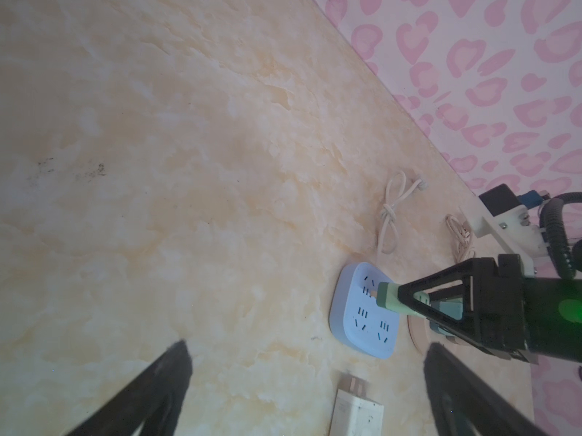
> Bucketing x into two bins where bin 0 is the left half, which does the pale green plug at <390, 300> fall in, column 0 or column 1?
column 1
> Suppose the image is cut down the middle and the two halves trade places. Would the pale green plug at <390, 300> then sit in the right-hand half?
no
